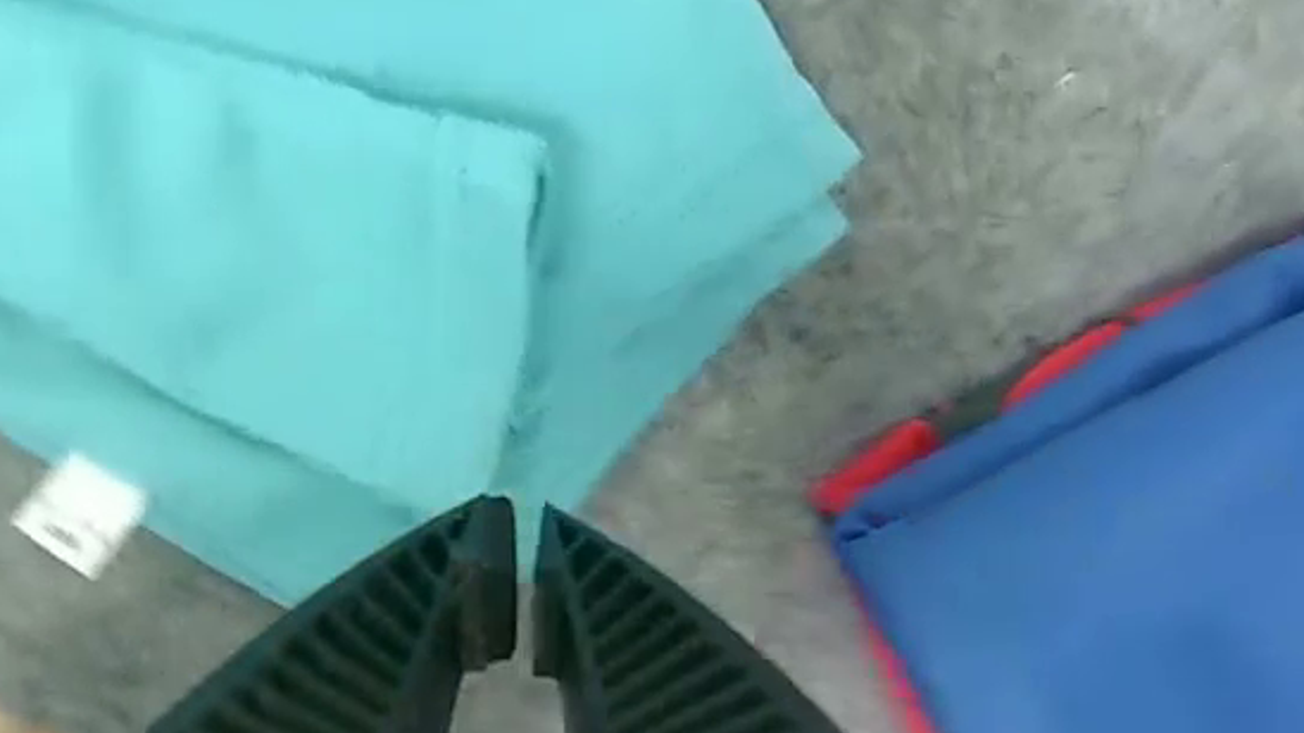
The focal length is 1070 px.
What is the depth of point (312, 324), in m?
0.19
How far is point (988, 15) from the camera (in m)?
0.21
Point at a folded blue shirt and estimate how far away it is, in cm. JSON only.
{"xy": [1136, 572], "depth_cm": 20.5}
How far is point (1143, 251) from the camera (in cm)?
23.3
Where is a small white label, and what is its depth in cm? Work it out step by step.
Pixel: (79, 510)
Endpoints: (41, 478), (122, 542)
Apparent span = sqrt((122 - 41)^2 + (542 - 478)^2) = 103 px
Physical span ≈ 1.7 cm
Distance = focal length * physical span / apparent span = 1070 * 1.7 / 103 = 17.7 cm
